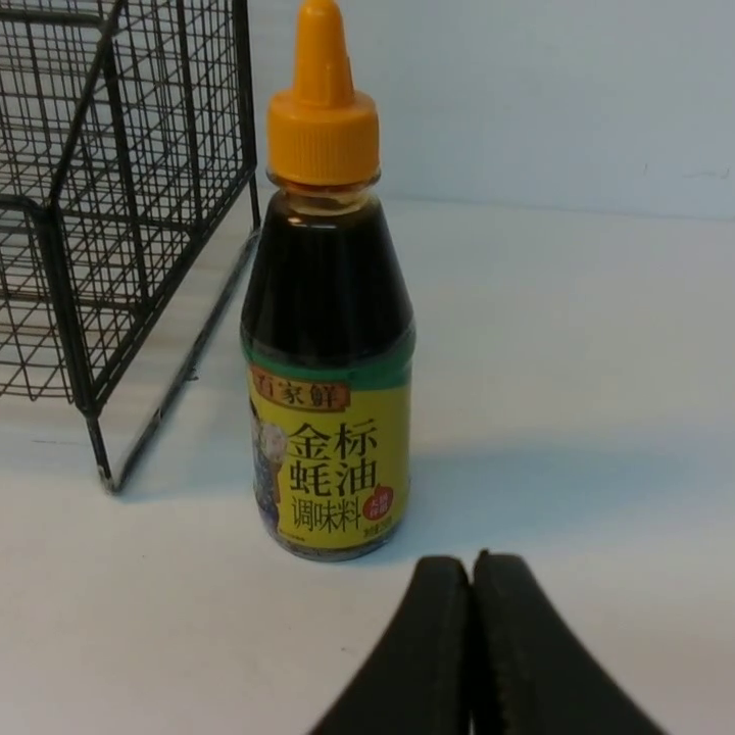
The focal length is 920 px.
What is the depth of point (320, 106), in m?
0.269
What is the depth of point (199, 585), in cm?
35.7
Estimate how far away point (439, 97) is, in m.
0.561
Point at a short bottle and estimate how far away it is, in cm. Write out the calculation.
Pixel: (328, 356)
Edges: (250, 280), (403, 280)
Size in pixels = 403 − 250 = 153 px
Physical size ≈ 5.0 cm
Distance = focal length × physical size / size in pixels = 920 × 5.0 / 153 = 30.1 cm
